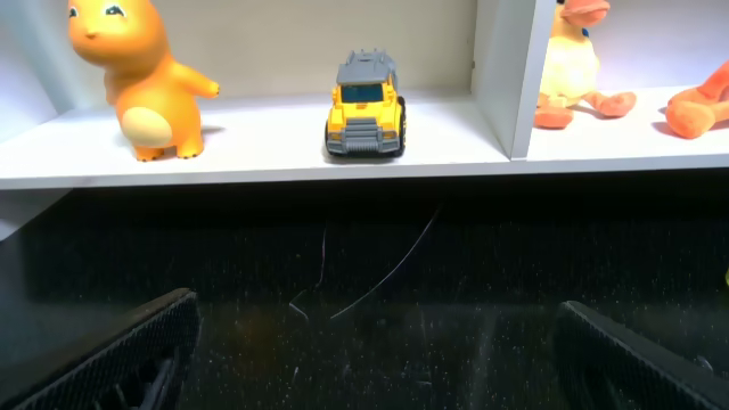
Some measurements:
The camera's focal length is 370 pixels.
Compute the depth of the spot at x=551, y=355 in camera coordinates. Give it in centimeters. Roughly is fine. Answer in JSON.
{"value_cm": 25}
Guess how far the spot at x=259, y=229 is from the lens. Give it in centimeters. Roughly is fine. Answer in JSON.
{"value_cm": 39}
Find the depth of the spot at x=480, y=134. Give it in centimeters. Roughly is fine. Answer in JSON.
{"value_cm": 32}
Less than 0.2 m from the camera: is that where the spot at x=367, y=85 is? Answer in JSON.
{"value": false}
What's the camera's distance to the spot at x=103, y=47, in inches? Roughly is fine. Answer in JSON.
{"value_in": 10}
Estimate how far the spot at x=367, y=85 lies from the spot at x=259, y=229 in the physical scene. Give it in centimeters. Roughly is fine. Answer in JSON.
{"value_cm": 20}
